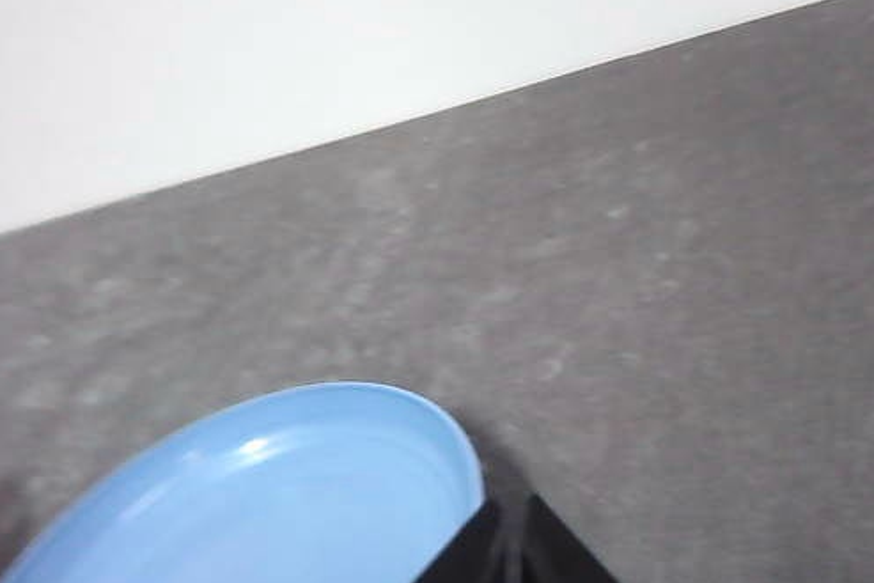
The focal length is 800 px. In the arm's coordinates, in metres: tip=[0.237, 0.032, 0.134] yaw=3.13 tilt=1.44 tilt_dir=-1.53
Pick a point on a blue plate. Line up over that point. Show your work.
Blue plate: at (243, 548)
Going straight down, the gripper lands: below the image
Error right in the image ~ -0.148 m
Error up in the image ~ 0.140 m
Image right, in the arm's axes = (cos(yaw), sin(yaw)) = (cos(3.13), sin(3.13)) = (-1.000, 0.012)
Image up, in the arm's axes = (-sin(yaw), cos(yaw)) = (-0.012, -1.000)
Move = error right * image right + error up * image up = -0.148 * (-1.000, 0.012) + 0.140 * (-0.012, -1.000) = (0.146, -0.142) m
New position = tip + move = (0.237, 0.032) + (0.146, -0.142) = (0.383, -0.110) m
Length of the move = sqrt(0.146**2 + (-0.142)**2) = 0.204 m
Lined up before the move (within 0.02 m)? 0.204 >= 0.02, so no
